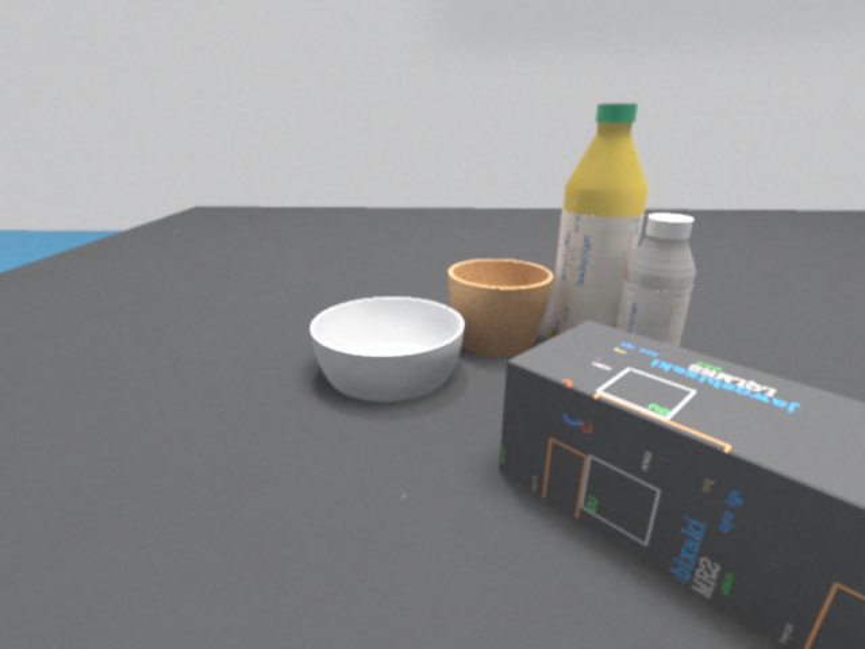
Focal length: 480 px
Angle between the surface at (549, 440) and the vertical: 0 deg
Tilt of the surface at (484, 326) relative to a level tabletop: 79 deg
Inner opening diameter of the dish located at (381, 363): 11.5 cm
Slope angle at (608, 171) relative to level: 64 deg
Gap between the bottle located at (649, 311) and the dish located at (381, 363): 12.9 cm
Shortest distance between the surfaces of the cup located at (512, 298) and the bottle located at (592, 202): 0.5 cm
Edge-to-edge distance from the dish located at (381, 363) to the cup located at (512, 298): 0.8 cm
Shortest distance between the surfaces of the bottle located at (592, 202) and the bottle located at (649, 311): 0.4 cm
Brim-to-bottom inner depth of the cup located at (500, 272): 6.5 cm
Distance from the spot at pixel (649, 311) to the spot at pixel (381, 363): 20.6 cm
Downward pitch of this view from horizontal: 23 deg
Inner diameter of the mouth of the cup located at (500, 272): 8.5 cm
